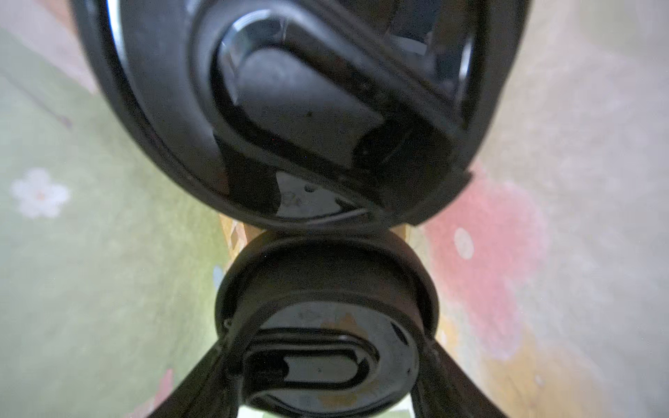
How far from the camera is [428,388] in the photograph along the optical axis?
6.4 cm

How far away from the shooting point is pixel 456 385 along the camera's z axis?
0.194ft

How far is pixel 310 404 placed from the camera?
3.22 inches

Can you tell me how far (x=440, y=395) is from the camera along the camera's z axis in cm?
5.8

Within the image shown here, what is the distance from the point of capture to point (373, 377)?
0.076 m

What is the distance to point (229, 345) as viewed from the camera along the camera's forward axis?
2.72 inches

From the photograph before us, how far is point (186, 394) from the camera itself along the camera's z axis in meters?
0.059

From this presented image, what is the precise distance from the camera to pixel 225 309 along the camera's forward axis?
0.287ft

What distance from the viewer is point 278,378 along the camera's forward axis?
76 mm
